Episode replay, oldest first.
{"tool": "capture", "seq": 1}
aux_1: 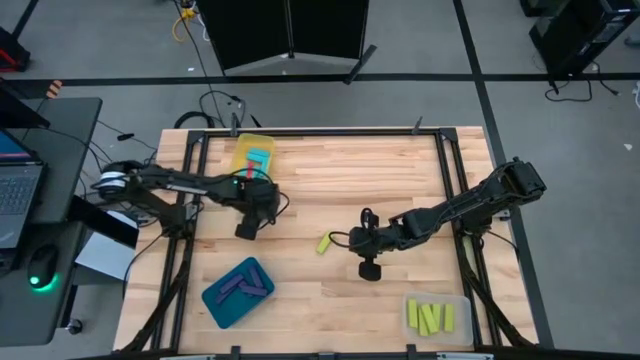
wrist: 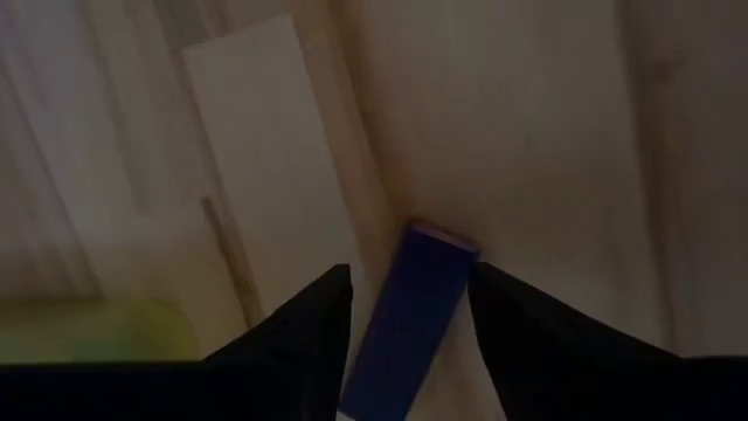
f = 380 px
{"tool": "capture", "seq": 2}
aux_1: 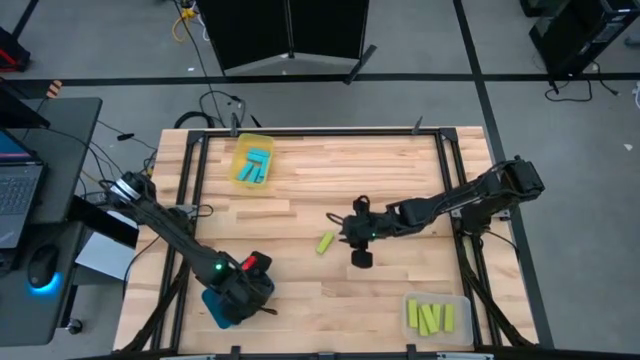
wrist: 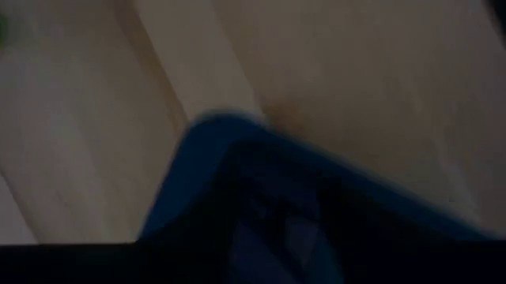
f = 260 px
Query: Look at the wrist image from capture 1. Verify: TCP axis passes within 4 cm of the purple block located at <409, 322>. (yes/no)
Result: yes
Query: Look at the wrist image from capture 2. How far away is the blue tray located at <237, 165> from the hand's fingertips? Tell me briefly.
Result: Around 6.3 cm to the blue tray located at <237, 165>.
